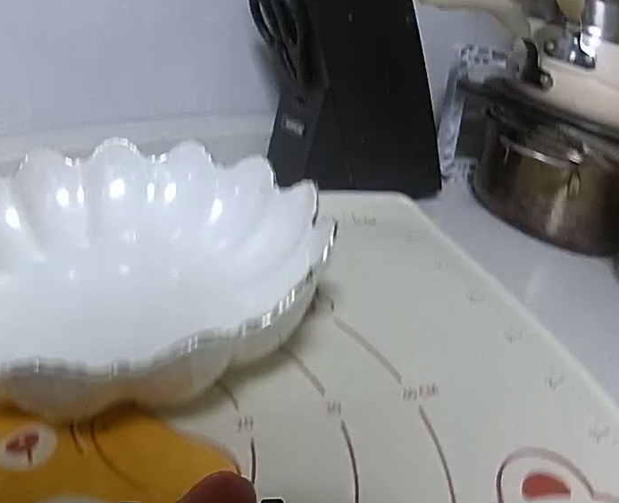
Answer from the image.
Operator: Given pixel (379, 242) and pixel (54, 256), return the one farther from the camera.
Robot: pixel (379, 242)
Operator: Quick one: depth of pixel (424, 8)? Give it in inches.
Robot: 21.3 inches
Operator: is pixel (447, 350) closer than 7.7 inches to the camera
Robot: no
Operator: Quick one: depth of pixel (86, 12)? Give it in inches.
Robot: 18.2 inches
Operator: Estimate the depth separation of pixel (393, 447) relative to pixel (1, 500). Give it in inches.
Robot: 2.7 inches
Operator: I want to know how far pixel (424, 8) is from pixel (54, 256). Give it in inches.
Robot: 17.4 inches
